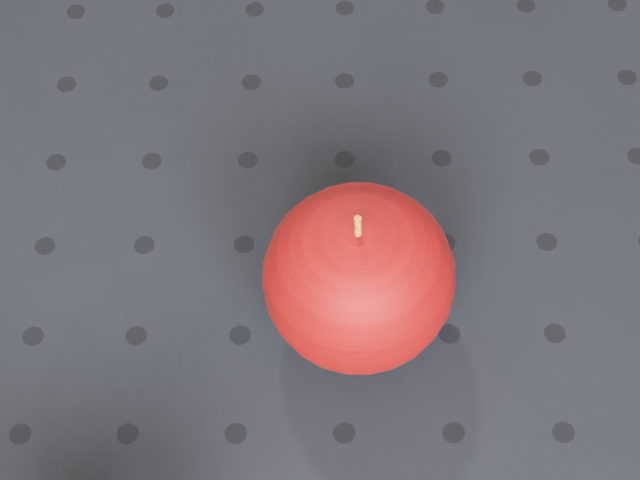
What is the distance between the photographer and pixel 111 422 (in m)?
0.475

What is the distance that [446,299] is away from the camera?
1.474 feet

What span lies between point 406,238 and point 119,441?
0.425 feet

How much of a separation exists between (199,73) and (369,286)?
0.163 metres

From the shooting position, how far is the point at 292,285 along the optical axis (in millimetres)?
440

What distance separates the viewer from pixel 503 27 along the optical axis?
559mm

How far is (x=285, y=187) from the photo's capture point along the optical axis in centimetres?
52.2

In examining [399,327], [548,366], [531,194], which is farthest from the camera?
[531,194]

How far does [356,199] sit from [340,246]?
2.0 centimetres

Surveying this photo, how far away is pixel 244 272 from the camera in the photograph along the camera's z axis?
504 millimetres

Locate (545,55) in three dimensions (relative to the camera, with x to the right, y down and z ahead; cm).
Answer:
(9.6, -7.8, 55.0)

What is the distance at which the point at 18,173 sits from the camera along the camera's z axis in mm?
530

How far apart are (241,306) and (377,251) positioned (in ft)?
0.269

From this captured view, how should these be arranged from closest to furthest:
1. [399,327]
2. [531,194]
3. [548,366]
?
[399,327] < [548,366] < [531,194]

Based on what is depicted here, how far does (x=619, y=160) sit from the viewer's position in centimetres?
52.3

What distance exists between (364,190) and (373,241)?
2.4 cm

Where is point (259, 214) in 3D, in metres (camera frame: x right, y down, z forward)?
(-0.024, -0.010, 0.516)

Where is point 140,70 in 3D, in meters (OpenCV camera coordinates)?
(-0.077, -0.072, 0.554)

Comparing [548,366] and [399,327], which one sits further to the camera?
[548,366]

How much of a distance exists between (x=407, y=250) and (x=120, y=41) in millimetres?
192

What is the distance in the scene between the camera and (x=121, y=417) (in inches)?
18.72

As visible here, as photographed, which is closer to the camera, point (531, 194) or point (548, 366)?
point (548, 366)

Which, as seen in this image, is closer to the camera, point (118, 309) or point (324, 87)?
point (118, 309)
